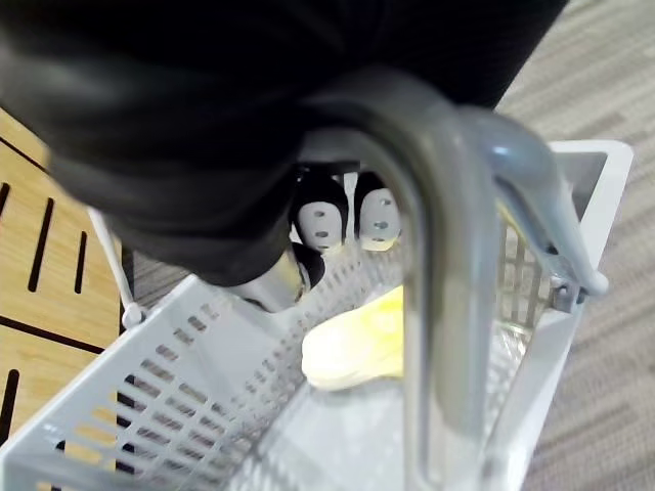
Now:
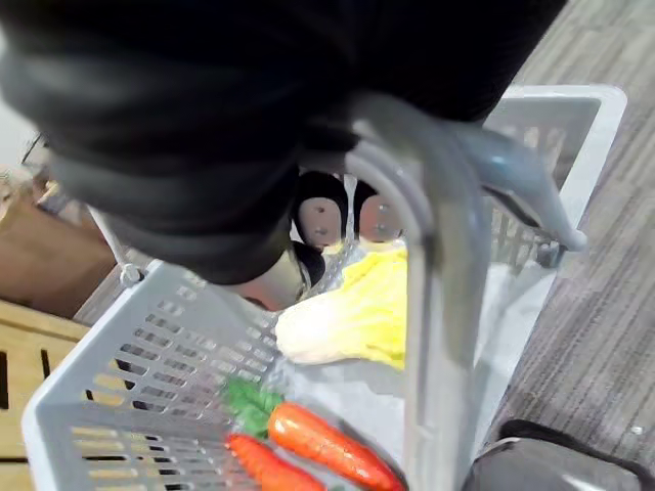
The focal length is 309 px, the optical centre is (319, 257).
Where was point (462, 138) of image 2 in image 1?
on the gripper
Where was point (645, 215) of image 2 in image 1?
out of view
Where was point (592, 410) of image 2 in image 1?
out of view
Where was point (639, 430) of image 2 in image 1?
out of view
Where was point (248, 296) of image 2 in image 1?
on the gripper
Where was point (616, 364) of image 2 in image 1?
out of view
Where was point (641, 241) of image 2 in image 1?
out of view
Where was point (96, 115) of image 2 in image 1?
on the gripper
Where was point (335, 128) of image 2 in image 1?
on the gripper
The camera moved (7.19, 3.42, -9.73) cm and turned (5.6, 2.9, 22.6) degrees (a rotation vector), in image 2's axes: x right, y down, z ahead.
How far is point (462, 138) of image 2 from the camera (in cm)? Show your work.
Same point in image 1: it moves with the camera, so can't triangulate
Estimated depth ≈ 6.8 cm
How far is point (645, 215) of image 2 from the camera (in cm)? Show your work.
Same point in image 1: out of view, so can't triangulate
Estimated depth ≈ 56.4 cm
